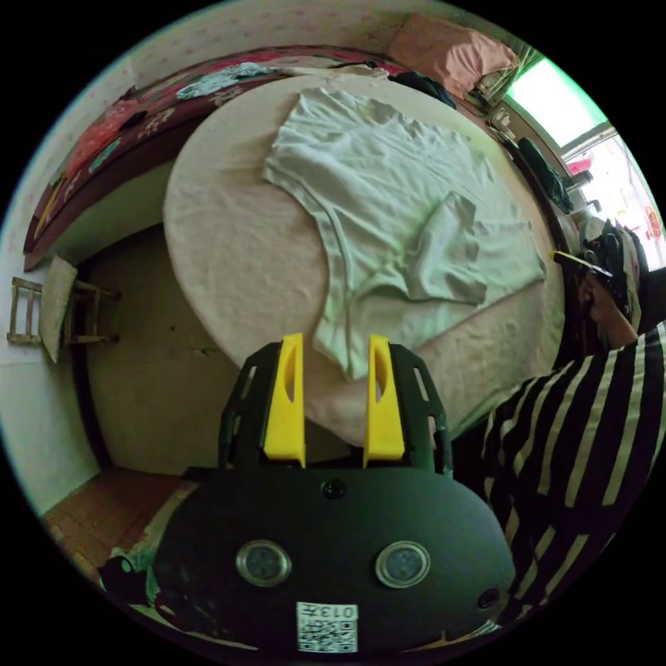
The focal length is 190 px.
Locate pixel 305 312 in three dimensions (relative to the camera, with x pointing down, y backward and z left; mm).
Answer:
(-23, -172, 29)

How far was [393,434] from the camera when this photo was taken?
0.07 m

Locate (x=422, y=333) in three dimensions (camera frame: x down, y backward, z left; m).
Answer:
(-0.005, -0.181, -0.083)

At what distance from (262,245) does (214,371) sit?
79.6 cm

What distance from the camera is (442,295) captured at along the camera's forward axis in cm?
18.0

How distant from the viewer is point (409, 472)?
0.05 m

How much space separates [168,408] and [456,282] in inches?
45.83

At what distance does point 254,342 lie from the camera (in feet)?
0.54

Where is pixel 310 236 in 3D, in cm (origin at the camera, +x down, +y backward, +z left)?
(-10.0, -17.5, 2.7)

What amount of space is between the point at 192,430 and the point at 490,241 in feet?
3.99

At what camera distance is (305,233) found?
174 mm

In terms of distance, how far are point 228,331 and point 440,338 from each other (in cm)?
21.3

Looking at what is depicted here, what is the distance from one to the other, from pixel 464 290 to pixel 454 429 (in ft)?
0.55

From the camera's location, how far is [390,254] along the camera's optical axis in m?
0.19

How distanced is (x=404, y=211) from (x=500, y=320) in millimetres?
203

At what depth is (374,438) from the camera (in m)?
0.07

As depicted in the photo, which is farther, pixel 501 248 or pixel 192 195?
pixel 501 248

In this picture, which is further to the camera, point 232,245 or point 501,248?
point 501,248

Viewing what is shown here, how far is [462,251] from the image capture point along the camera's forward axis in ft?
0.66

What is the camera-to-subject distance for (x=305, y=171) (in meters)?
0.17
